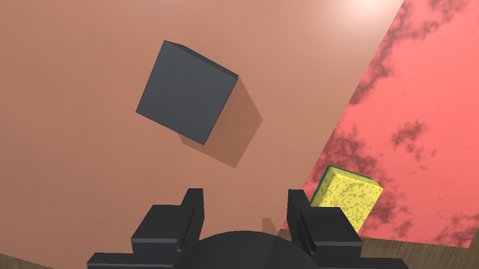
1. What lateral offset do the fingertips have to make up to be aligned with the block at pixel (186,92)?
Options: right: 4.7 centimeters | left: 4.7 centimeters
left: 4.7 centimeters
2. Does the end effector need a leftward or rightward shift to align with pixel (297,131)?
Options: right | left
right
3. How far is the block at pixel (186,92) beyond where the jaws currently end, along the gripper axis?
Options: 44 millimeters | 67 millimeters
67 millimeters
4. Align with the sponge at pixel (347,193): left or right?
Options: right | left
right
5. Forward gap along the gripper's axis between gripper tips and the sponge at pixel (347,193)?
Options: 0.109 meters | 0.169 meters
0.109 meters
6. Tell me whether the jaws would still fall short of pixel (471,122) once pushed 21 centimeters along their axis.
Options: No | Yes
No
